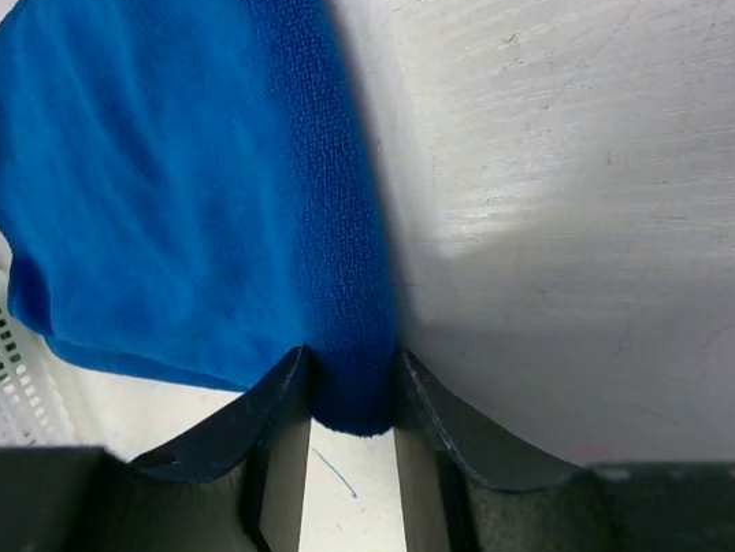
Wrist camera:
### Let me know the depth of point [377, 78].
Around 0.125 meters

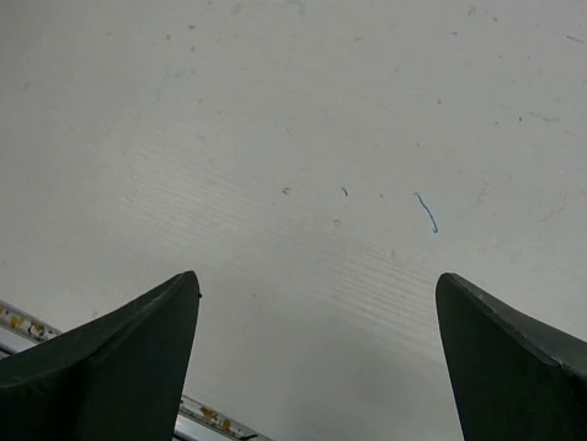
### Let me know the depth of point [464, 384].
Around 0.119 meters

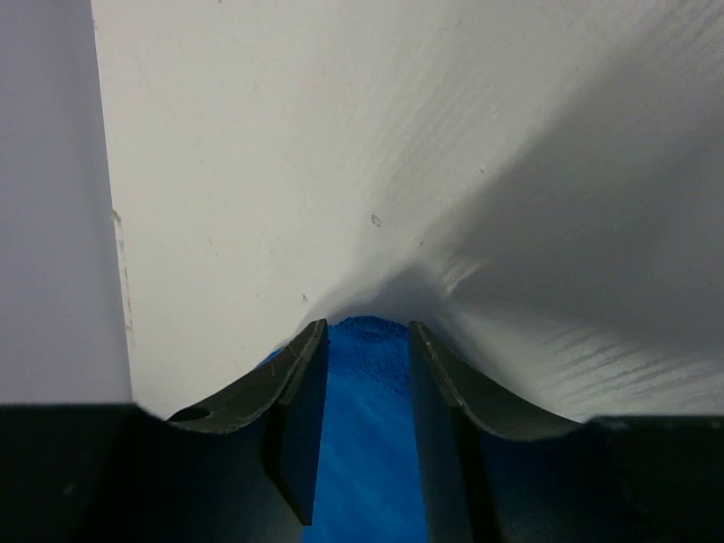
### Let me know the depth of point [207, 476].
Around 0.050 meters

